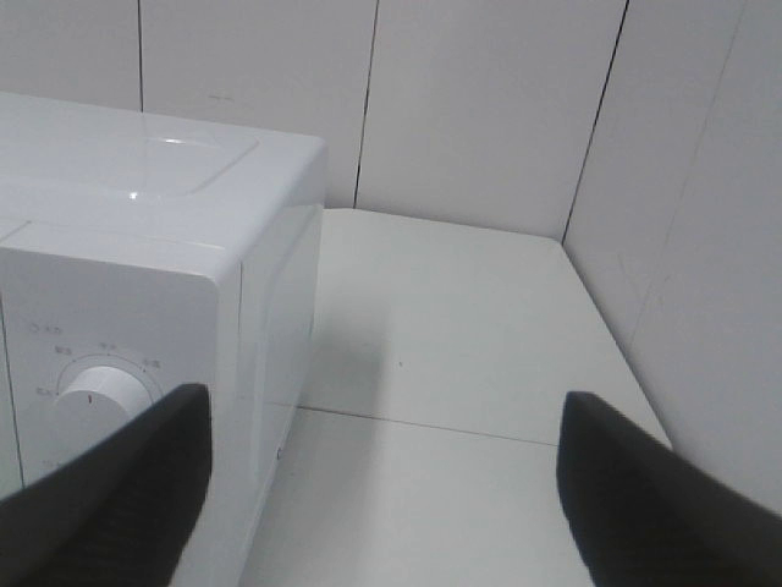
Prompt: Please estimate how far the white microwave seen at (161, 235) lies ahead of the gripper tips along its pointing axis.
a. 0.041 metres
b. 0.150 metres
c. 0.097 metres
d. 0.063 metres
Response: b

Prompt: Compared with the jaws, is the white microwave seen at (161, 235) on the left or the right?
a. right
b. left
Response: b

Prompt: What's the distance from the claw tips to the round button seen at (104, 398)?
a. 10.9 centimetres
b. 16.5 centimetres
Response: b

